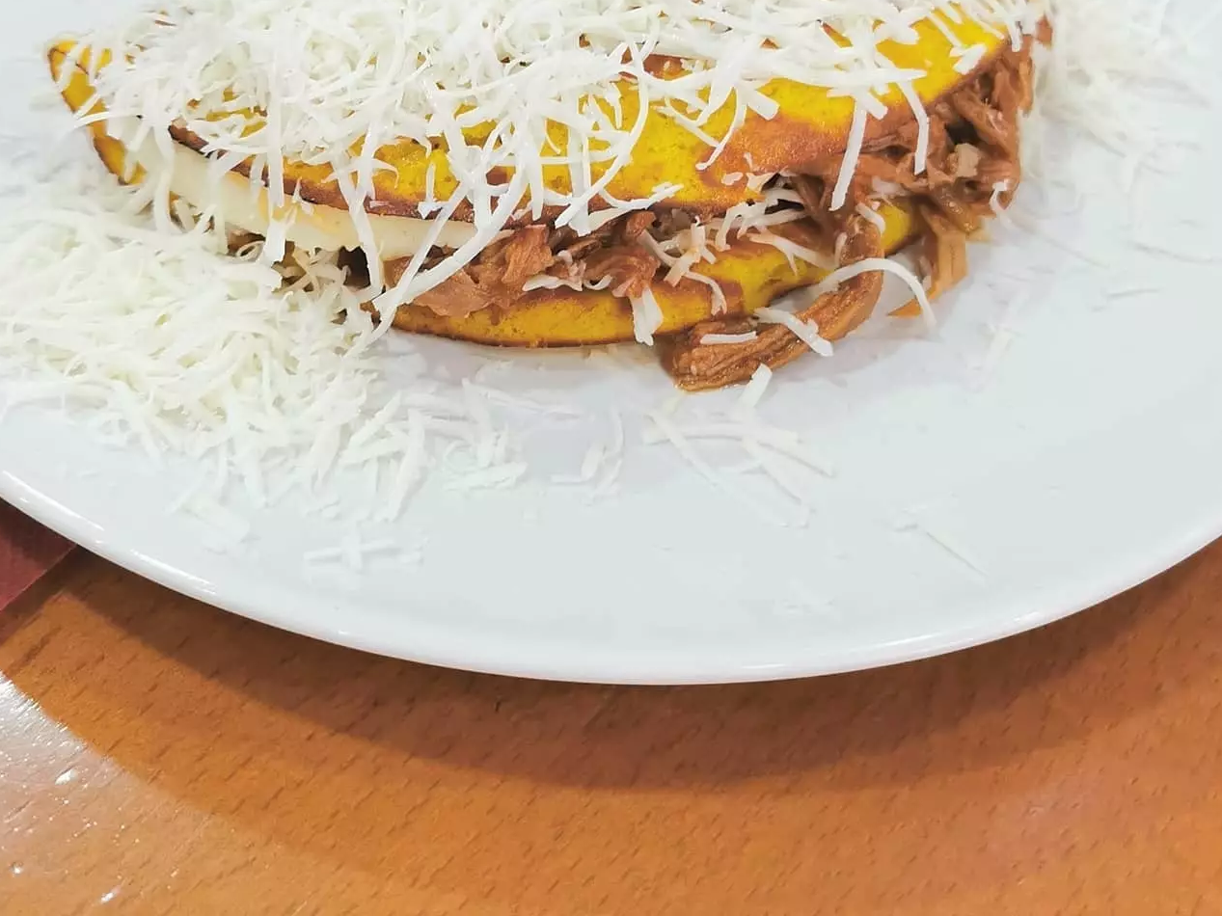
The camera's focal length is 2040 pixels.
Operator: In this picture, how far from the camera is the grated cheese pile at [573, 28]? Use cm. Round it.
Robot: 35 cm
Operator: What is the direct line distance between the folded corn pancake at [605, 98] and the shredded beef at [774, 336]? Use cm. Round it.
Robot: 5 cm
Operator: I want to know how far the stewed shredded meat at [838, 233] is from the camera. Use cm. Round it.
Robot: 36 cm
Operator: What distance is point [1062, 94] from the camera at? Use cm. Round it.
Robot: 41 cm
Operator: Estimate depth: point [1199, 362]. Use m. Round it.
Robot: 0.34 m
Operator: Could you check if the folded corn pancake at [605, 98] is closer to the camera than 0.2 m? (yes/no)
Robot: no
